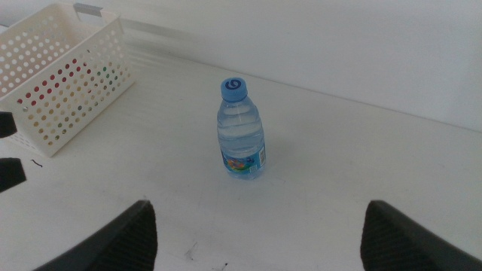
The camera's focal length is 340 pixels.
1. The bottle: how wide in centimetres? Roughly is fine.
6
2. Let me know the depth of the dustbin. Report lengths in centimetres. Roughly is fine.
54
